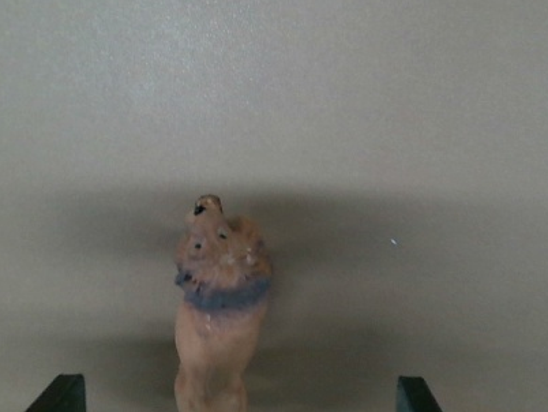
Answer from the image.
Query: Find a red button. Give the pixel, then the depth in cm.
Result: no red button visible
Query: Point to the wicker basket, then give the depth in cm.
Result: not found
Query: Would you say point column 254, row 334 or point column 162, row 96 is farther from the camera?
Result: point column 162, row 96
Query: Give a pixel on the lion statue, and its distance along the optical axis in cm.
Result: column 222, row 326, 18 centimeters
